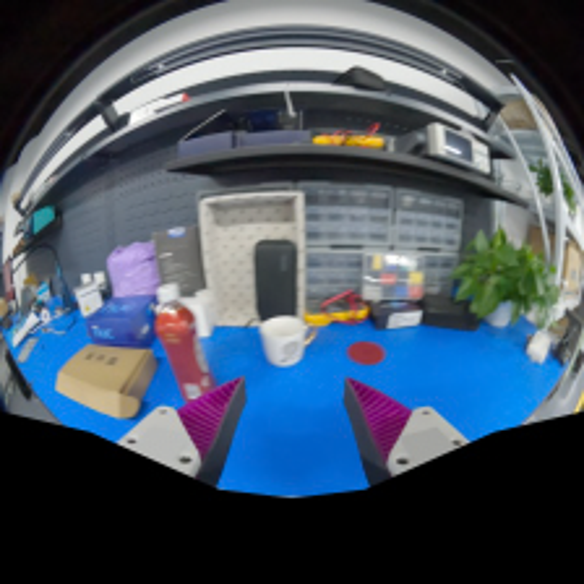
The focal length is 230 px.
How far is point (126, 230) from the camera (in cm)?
76.8
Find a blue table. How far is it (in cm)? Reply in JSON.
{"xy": [314, 418], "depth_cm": 33.6}
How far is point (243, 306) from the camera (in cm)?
68.7
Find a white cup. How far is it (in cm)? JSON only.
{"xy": [285, 340], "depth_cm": 42.6}
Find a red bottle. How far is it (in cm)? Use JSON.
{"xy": [178, 342], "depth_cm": 29.6}
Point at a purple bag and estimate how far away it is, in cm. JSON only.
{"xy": [131, 269], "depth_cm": 57.2}
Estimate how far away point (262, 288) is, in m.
0.58
